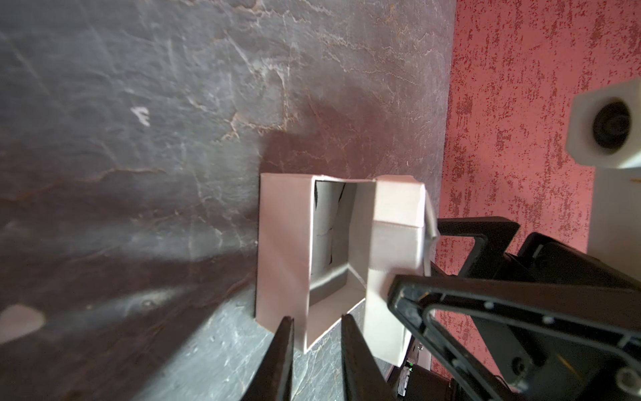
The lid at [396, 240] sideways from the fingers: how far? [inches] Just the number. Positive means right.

+1.2

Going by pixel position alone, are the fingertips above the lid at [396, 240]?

no

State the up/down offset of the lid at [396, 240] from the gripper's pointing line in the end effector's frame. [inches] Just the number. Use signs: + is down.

-1.3

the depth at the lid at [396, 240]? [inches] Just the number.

3.6

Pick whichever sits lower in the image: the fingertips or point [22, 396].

point [22, 396]

